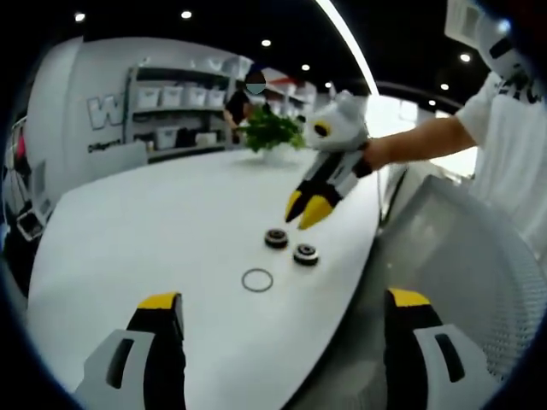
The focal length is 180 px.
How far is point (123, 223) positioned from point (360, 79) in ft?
18.552

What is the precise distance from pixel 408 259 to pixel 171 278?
0.374 m

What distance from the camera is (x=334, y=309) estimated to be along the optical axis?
0.203 meters

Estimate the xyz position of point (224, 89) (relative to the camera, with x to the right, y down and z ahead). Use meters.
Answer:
(-0.920, -2.007, 2.448)

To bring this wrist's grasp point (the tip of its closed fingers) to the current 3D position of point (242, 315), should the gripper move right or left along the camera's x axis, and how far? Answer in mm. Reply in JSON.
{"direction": "left", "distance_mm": 48}

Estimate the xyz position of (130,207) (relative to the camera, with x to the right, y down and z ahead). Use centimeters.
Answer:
(-43.2, -0.7, 39.6)

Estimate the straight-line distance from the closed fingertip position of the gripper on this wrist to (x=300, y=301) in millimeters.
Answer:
120

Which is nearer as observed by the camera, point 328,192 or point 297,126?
point 328,192

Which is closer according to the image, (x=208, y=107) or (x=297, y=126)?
(x=297, y=126)

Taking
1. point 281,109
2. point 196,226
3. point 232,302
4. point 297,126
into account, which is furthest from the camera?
point 281,109

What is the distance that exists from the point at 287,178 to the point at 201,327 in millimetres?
634

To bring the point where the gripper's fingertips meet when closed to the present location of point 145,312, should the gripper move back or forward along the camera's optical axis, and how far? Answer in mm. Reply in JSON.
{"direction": "back", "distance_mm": 50}

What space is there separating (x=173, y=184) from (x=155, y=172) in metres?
0.289

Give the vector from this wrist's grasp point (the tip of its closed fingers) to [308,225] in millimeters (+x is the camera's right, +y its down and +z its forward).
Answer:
(33, -39, 107)

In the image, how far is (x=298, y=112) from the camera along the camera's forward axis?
3.993 m

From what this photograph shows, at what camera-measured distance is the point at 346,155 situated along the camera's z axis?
23.2 cm

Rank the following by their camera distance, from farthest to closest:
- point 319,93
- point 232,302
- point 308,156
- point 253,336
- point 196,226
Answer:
point 319,93 > point 308,156 > point 196,226 > point 232,302 > point 253,336

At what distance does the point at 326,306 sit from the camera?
209 mm

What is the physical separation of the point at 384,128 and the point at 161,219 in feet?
17.504

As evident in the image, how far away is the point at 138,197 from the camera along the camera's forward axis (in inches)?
17.95

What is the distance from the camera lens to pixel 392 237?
12.56 inches

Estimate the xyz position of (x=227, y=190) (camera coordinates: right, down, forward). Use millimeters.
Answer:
(-166, -63, 566)

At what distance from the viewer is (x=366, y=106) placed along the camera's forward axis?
4124mm

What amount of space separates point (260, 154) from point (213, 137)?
159.3 cm

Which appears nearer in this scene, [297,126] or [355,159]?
[355,159]

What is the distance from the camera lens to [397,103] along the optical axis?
3.579 m

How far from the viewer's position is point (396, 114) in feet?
12.175
